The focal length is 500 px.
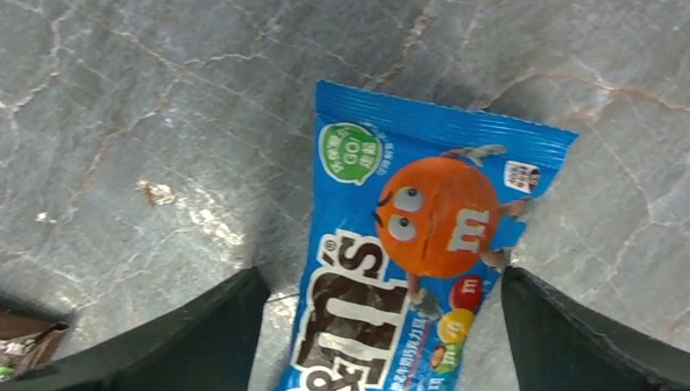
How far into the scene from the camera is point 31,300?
161 mm

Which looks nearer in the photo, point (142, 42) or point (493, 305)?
point (142, 42)

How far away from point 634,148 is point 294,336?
0.111m

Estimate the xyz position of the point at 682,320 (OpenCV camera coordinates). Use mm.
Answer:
(111, 41, 154)

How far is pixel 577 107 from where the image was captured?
0.134 meters

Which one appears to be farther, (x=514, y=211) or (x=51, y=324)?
(x=51, y=324)

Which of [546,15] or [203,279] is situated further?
[203,279]

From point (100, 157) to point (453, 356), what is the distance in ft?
0.369

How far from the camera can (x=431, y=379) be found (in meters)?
0.139

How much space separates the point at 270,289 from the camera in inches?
6.15

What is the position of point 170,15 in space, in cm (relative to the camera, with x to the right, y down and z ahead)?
(-4.4, -4.5, 13.3)

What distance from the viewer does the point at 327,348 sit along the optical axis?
0.456ft

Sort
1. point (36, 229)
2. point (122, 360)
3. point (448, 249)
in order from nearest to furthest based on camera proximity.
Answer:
1. point (122, 360)
2. point (448, 249)
3. point (36, 229)

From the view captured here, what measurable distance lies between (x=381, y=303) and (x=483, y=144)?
4.9cm

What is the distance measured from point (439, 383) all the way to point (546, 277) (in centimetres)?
4.7

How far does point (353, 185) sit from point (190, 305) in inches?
1.85

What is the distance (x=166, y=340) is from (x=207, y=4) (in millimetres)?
84

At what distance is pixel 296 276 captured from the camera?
0.154 meters

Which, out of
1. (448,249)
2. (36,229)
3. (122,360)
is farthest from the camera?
(36,229)

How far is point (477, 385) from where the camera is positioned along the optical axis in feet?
0.541

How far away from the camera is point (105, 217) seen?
0.496 ft

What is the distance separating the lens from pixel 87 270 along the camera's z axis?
15.7 cm

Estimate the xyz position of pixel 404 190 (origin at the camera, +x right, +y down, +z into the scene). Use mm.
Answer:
(15, -1, 125)
